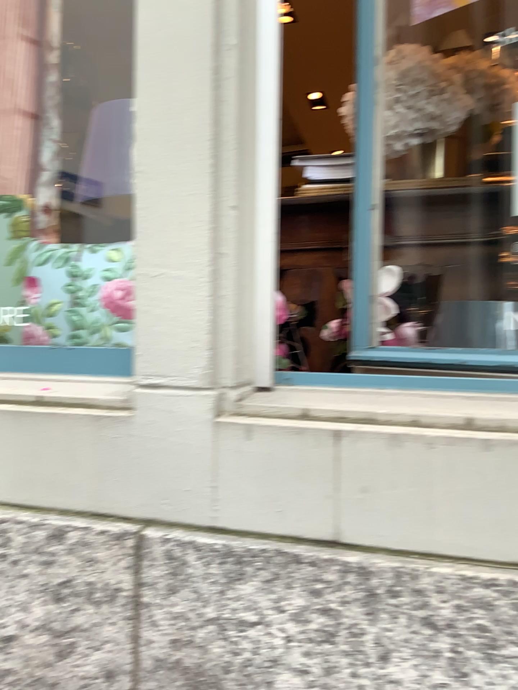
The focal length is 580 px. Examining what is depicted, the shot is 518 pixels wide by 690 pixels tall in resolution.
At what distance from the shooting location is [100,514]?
78cm

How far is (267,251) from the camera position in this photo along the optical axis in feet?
2.62

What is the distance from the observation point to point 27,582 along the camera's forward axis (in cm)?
78

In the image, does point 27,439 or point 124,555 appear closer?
point 124,555

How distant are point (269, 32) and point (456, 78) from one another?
2.54ft

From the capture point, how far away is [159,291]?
779mm

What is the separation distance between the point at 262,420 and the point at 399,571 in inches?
9.1

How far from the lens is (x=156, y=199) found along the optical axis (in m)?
0.75

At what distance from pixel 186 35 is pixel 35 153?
2.48ft

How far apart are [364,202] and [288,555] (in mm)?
867

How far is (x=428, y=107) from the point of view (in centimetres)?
136

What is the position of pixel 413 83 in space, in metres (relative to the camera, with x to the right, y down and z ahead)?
(0.36, -0.60, 1.35)

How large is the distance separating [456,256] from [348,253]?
266mm

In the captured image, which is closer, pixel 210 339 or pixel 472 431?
pixel 472 431

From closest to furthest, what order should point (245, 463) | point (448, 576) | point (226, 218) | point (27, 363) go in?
point (448, 576)
point (245, 463)
point (226, 218)
point (27, 363)

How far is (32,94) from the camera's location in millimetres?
1368

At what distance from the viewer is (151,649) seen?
28.8 inches

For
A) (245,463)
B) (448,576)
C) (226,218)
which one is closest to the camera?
(448,576)

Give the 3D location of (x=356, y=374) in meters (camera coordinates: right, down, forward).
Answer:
(0.15, 0.06, 0.90)

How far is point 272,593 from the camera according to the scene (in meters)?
0.69

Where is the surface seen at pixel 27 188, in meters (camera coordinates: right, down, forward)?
(-0.53, -0.34, 1.33)

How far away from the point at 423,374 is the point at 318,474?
499mm

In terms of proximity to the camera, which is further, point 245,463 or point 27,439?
point 27,439
